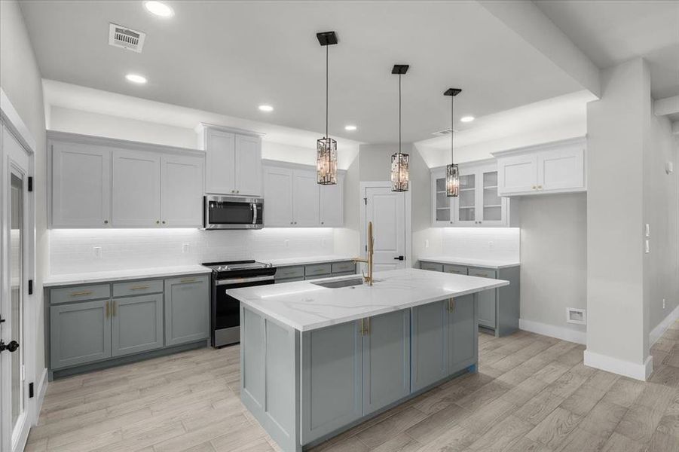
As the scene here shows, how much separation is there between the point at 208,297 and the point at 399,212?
3.17 m

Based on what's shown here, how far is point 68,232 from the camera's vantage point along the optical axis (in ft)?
13.0

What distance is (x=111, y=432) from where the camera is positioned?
2535 millimetres

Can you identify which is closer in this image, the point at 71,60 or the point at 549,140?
the point at 71,60

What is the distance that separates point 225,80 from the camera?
3.12m

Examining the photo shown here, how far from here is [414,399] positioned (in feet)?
9.73

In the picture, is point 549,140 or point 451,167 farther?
point 549,140

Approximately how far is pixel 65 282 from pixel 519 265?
18.1 feet

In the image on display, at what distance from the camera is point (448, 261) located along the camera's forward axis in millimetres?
5301

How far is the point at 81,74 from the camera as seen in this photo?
118 inches

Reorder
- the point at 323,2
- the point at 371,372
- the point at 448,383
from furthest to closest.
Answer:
the point at 448,383
the point at 371,372
the point at 323,2

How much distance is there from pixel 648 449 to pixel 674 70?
3467 millimetres

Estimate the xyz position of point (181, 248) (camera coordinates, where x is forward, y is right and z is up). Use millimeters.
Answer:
(4695, -2138, -300)

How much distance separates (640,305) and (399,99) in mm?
3068

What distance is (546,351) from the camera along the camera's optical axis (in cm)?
414

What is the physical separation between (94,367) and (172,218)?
1793mm

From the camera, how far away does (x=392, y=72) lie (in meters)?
2.97

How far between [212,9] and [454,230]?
4938 millimetres

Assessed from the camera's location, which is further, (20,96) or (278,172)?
(278,172)

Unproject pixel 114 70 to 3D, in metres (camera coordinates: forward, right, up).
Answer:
(2.92, -1.89, 1.31)

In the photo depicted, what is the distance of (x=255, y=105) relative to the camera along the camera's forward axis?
12.3 feet

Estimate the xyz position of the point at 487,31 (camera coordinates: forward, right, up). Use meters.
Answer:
(2.34, 1.00, 1.31)

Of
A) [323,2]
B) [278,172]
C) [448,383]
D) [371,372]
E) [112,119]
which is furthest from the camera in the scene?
[278,172]
